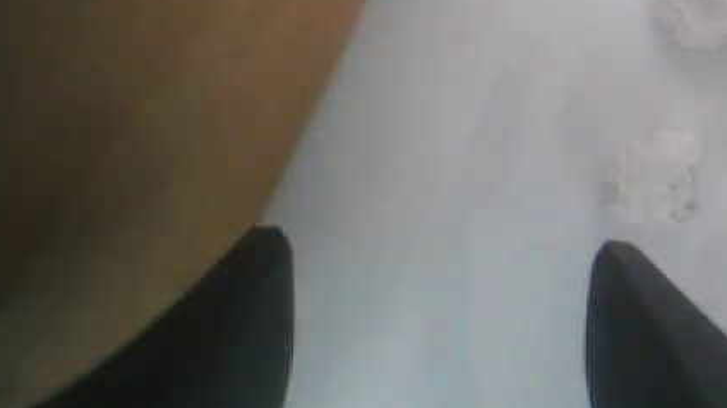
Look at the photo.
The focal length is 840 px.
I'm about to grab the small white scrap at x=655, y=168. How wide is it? It's about 1.6cm across.
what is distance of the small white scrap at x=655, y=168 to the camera Depth: 15.4cm.
